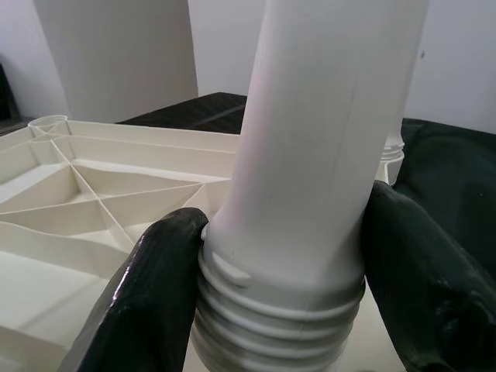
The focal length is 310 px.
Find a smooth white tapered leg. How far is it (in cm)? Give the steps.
Pixel: (281, 280)
Opposite edges: (235, 166), (368, 196)
Size in pixels = √((368 - 235)² + (196 - 166)²) = 136 px
True size ≈ 3.3 cm
Depth = focal length · true size / size in pixels = 310 · 3.3 / 136 = 7.5 cm
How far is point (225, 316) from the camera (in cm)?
7.2
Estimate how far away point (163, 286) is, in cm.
6.1
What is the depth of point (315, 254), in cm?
7.2
